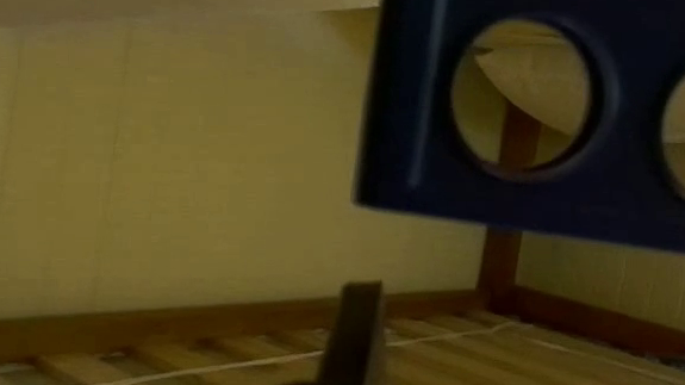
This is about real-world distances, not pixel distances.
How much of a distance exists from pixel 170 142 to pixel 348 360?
1.436m

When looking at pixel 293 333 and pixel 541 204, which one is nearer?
pixel 541 204

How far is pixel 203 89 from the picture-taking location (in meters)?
1.567

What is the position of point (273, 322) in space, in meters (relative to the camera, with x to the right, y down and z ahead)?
(-0.119, 0.231, 1.582)

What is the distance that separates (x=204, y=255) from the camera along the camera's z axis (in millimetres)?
1577

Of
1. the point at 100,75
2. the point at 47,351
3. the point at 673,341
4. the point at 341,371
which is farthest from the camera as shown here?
the point at 673,341

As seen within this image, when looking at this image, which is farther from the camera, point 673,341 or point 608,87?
point 673,341

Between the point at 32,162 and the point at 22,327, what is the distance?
0.807ft

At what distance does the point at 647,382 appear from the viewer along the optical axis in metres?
1.541

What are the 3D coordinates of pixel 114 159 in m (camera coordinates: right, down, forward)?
(-0.359, -0.053, 1.468)

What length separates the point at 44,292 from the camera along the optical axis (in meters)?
1.394

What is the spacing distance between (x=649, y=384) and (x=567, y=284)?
0.405 meters

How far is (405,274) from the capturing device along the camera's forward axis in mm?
1935

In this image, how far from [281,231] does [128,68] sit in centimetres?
41.5

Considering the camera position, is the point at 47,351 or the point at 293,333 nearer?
the point at 47,351

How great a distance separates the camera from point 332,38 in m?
1.738

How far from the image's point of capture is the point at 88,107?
1.435 m

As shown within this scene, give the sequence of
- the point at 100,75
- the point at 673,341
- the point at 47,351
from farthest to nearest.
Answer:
the point at 673,341, the point at 100,75, the point at 47,351

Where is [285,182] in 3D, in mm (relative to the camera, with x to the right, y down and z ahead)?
(-104, -18, 1686)

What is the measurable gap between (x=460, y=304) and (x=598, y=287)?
310mm

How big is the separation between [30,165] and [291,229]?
0.498m

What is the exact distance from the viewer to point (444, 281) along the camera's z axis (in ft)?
6.677

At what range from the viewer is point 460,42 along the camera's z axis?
5.34 inches
